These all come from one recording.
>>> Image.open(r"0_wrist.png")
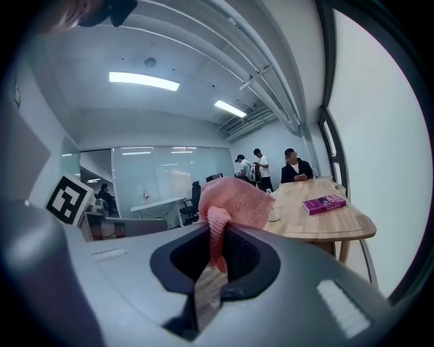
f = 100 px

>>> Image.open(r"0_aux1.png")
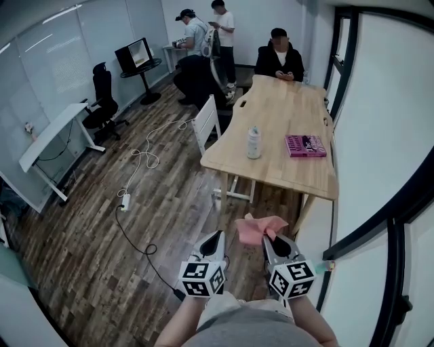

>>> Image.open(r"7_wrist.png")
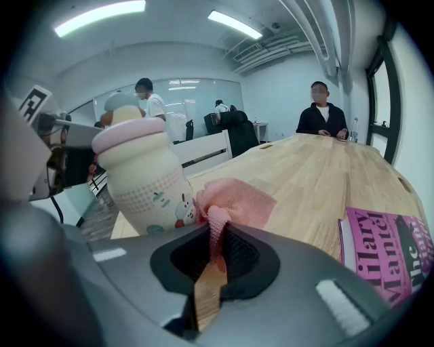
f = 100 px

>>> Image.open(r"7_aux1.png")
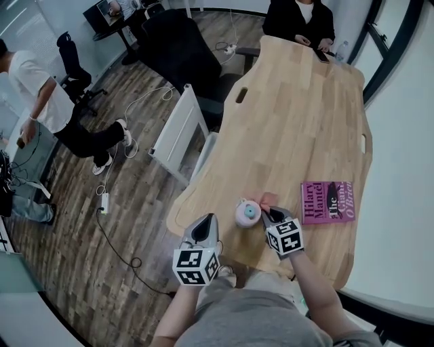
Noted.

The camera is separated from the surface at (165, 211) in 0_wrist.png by 2.43m.
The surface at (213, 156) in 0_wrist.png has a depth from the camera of 4.02m.
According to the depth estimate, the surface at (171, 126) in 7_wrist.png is 2.36m from the camera.
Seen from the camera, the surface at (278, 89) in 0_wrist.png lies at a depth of 0.98m.
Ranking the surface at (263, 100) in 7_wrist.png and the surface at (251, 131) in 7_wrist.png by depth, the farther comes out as the surface at (263, 100) in 7_wrist.png.
